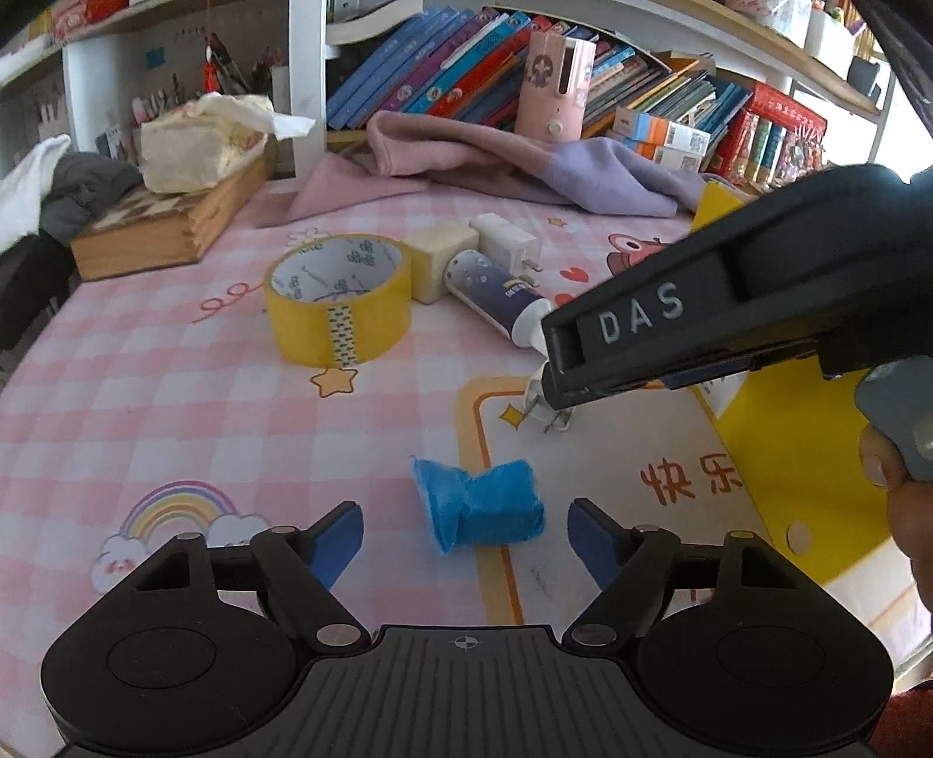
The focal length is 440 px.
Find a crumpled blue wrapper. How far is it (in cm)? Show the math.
Pixel: (479, 506)
Edge pixels: (424, 507), (536, 490)
Size in the image = sqrt((536 - 424)**2 + (507 - 490)**2) = 113 px
True size ~ 4.3 cm
Depth = focal length * true size / size in the image = 440 * 4.3 / 113 = 16.7 cm
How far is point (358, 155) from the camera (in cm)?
39.7
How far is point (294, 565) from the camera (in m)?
0.079
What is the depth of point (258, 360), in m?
0.234
